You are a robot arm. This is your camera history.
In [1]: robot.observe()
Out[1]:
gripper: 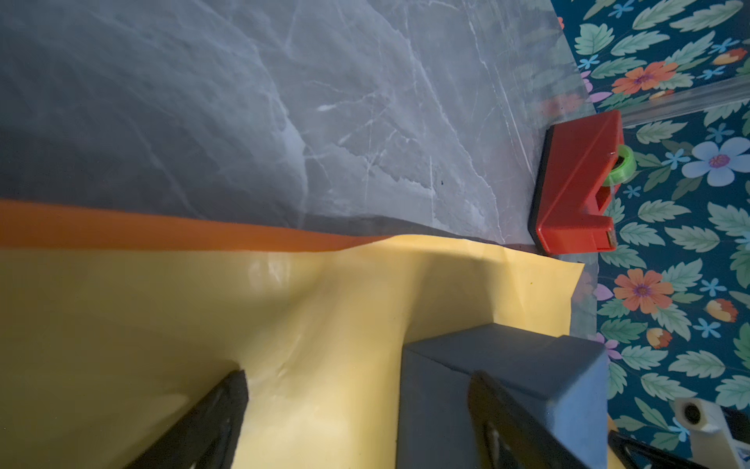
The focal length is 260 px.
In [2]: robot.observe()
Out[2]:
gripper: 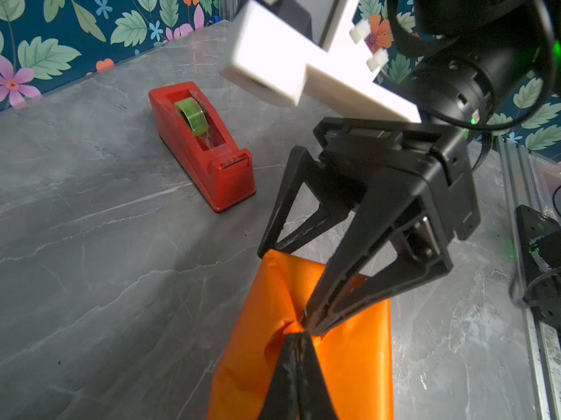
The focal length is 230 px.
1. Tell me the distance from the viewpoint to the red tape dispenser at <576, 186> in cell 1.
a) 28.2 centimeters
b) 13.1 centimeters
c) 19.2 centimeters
a
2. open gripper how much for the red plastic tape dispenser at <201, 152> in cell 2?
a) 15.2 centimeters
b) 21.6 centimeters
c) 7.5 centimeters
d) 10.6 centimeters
c
